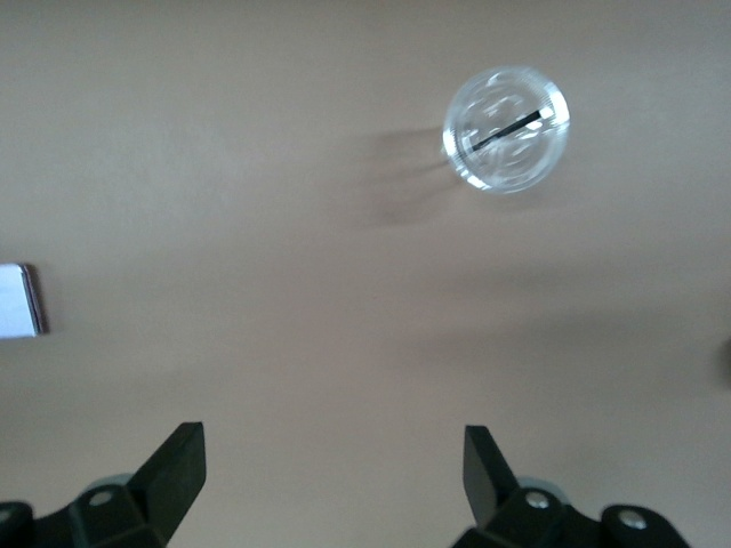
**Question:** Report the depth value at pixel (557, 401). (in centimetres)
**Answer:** Estimated at 54.3 centimetres.

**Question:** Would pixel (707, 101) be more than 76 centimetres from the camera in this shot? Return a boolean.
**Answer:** false

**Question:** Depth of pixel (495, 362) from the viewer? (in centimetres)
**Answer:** Roughly 53.4 centimetres from the viewpoint.

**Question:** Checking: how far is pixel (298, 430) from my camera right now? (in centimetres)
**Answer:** Somewhere near 54.9 centimetres.

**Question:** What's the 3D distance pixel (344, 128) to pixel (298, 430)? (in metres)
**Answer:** Straight line: 0.367 metres.

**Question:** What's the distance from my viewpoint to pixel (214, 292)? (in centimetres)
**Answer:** That's 51.9 centimetres.

